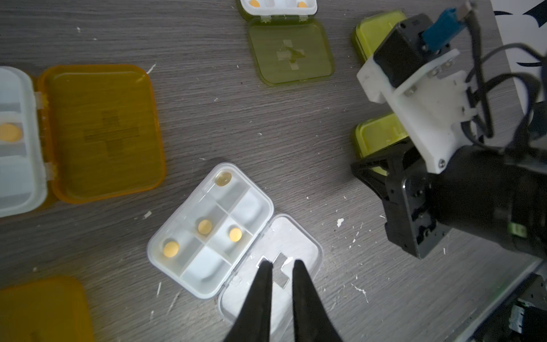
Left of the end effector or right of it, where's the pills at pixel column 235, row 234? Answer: left
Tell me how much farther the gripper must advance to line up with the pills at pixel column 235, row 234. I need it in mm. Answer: 68
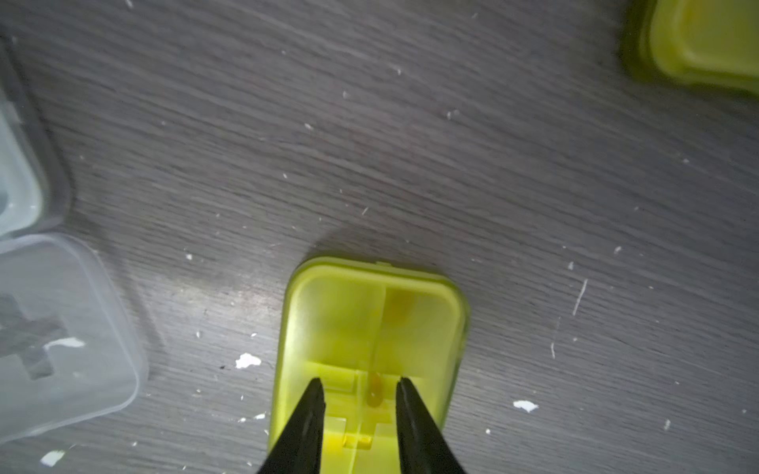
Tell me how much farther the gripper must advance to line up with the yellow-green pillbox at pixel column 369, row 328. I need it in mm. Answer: 15
